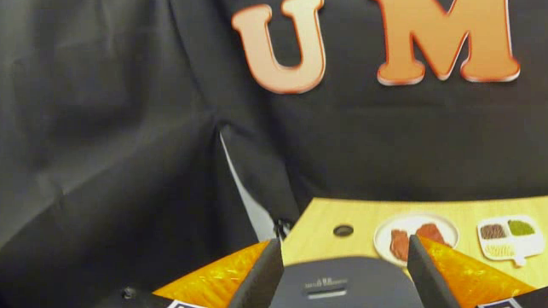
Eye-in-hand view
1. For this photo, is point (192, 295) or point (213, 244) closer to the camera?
point (192, 295)
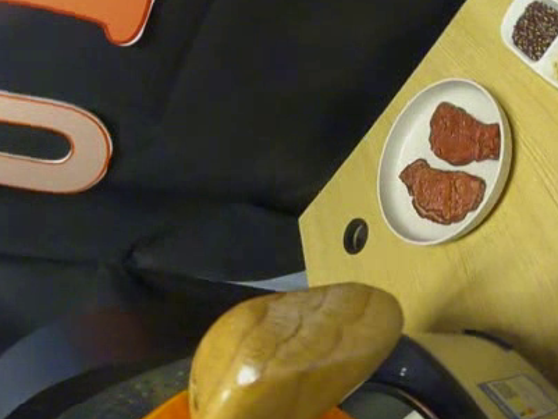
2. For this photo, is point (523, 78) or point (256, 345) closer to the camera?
point (256, 345)
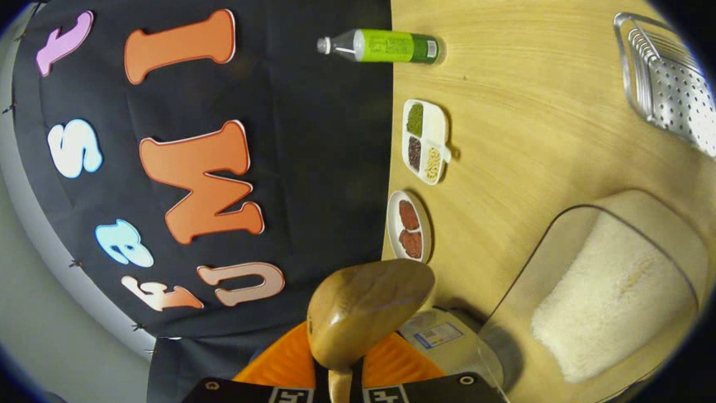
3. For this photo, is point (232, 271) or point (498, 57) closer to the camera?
point (498, 57)
